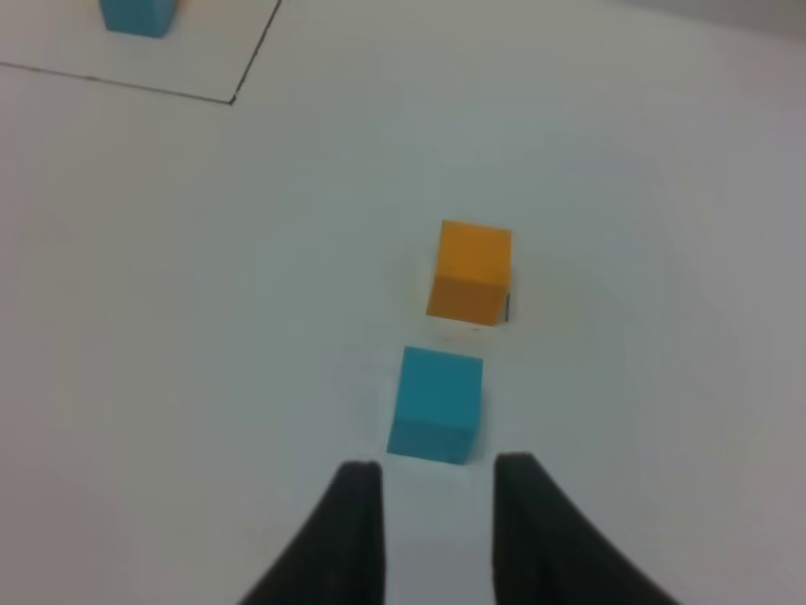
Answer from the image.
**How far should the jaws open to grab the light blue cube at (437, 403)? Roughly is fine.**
40 mm

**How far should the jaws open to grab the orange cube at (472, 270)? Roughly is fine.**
41 mm

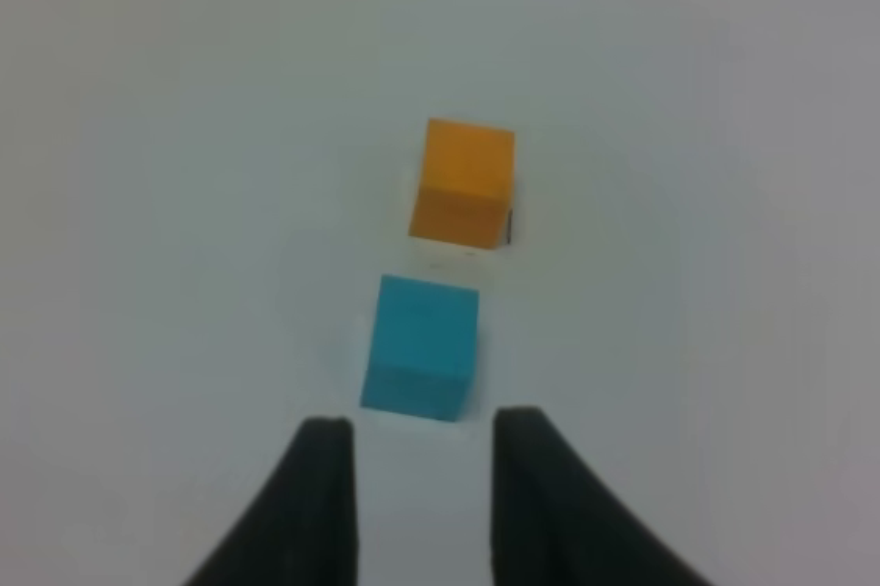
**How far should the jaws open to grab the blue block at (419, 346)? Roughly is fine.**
40 mm

